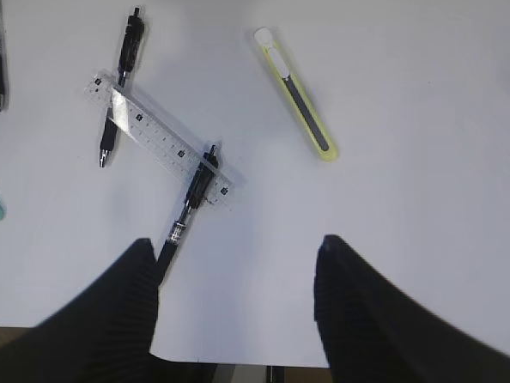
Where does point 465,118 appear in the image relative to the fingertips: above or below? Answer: above
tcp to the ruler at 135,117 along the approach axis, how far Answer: 25.8 cm
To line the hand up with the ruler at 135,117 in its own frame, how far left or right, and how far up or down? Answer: 8.1 cm to the left, 4.6 cm down
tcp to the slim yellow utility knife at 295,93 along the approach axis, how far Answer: 24.9 cm
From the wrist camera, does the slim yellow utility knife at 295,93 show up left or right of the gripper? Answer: right
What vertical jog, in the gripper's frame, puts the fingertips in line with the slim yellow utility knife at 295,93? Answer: 2.3 cm down
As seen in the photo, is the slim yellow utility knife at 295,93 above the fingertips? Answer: yes
